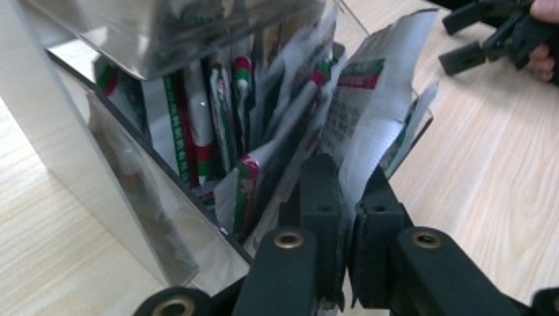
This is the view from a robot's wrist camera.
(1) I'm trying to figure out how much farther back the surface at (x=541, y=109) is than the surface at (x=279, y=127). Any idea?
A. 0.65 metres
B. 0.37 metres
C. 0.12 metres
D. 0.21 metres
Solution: D
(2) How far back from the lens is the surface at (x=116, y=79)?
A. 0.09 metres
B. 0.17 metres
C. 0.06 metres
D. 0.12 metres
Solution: D
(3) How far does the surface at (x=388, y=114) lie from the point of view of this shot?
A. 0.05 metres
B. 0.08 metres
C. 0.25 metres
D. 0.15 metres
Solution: B
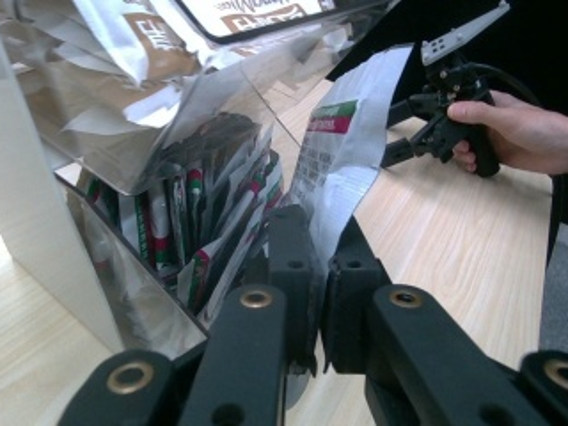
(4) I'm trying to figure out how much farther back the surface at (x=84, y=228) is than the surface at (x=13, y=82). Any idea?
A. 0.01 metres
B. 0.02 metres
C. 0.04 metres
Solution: C
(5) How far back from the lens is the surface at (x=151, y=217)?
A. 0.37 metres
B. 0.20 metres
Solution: B
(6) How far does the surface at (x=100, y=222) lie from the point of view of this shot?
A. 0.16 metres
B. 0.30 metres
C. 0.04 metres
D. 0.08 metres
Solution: A
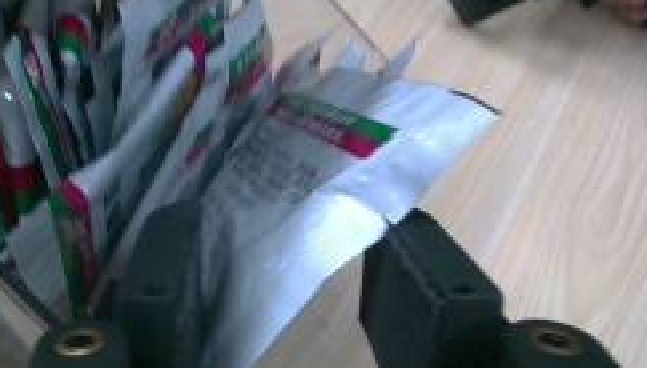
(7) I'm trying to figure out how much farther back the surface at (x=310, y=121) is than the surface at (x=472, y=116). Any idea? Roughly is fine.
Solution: 0.03 metres
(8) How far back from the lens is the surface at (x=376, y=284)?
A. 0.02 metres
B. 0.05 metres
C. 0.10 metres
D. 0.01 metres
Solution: C
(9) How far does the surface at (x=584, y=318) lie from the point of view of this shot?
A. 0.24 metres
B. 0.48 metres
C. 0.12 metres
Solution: A
